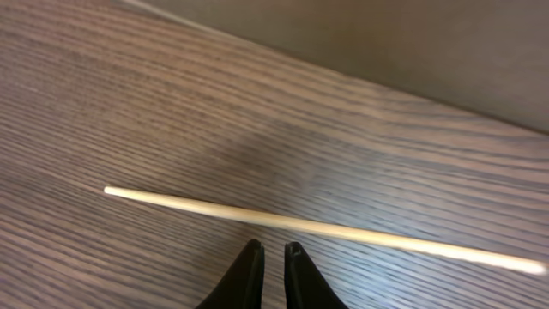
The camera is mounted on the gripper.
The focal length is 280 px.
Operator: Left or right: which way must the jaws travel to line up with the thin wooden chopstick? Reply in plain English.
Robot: With the gripper as reference, the thin wooden chopstick sits to the right.
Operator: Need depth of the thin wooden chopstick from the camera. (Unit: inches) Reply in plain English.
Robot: From the viewpoint of this photo, the thin wooden chopstick is 5.7 in away.
